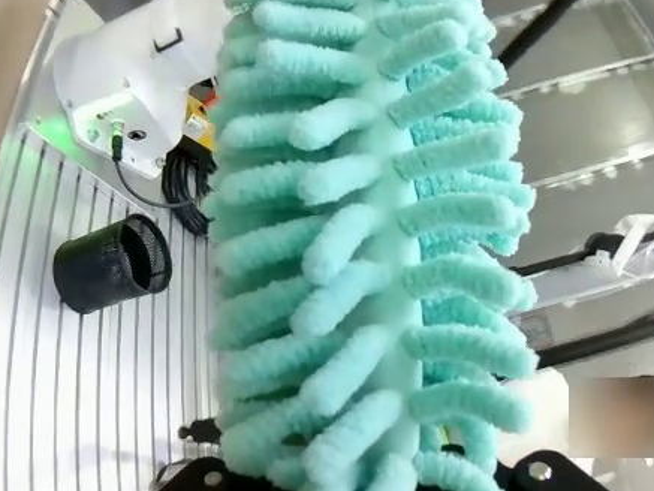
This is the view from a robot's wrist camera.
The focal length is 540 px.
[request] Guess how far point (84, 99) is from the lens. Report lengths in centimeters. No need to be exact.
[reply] 56 cm
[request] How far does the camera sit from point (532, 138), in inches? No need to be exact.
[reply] 106 in
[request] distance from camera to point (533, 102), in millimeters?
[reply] 2761 mm
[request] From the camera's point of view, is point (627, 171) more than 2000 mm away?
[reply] yes
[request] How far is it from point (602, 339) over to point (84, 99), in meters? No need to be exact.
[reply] 0.57 m
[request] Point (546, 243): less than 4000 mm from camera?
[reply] yes
